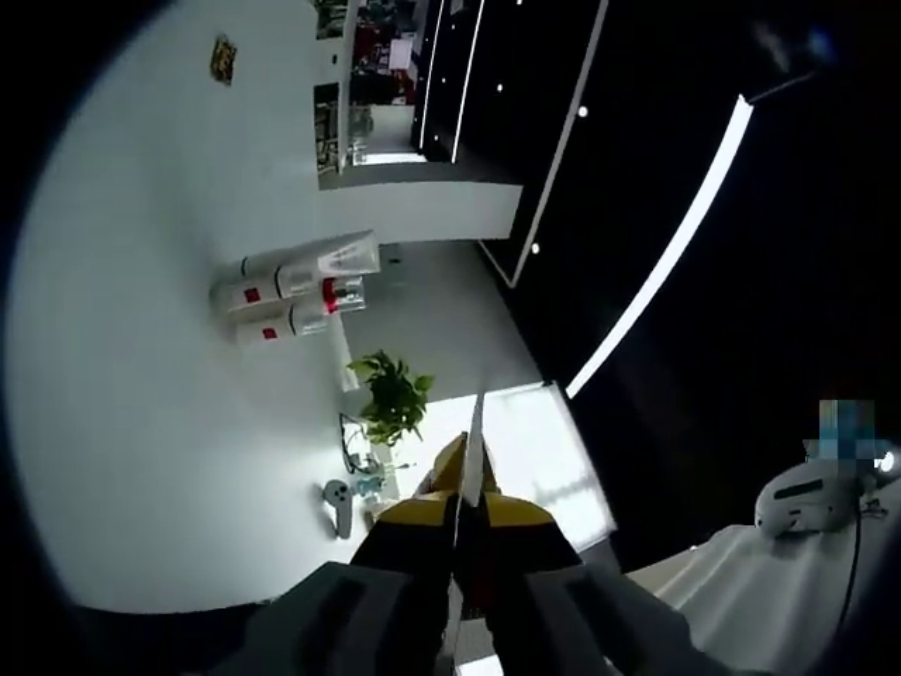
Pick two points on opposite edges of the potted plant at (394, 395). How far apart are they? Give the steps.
True span ≈ 30.7 cm
Endpoints: (387, 356), (402, 434)
Apparent span = √((402 − 387)² + (434 − 356)²) = 79 px
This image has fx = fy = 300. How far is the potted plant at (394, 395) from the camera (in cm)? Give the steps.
Distance = focal length × true span / apparent span = 300 × 30.7 / 79 = 116.6 cm
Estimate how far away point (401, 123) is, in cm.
476.8
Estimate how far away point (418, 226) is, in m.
2.695
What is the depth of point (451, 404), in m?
2.691
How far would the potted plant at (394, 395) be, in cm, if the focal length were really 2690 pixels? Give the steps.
Distance = focal length × true span / apparent span = 2690 × 30.7 / 79 = 1045.4 cm
